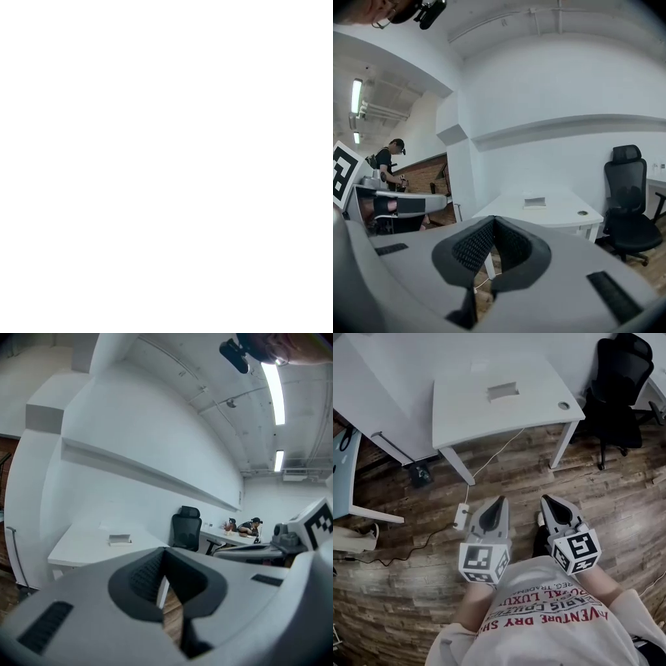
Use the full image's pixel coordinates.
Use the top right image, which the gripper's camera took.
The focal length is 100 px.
**Depth comparison between the point at (470, 112) and the point at (553, 202): which is farther?**
the point at (470, 112)

**For this image, determine the depth of the case at (535, 202).**
28.0 inches

**Taking the point at (467, 187) as the reference, how far behind it is the point at (451, 220) in depth?**
15.5 inches

